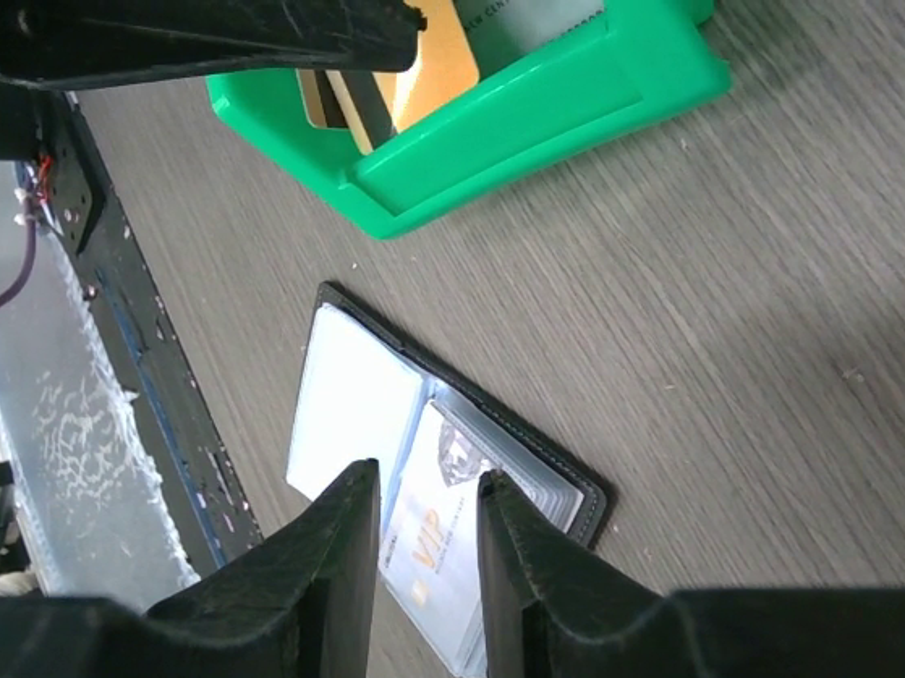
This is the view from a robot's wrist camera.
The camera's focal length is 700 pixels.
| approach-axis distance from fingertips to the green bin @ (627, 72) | 72 mm |
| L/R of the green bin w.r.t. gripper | Right |
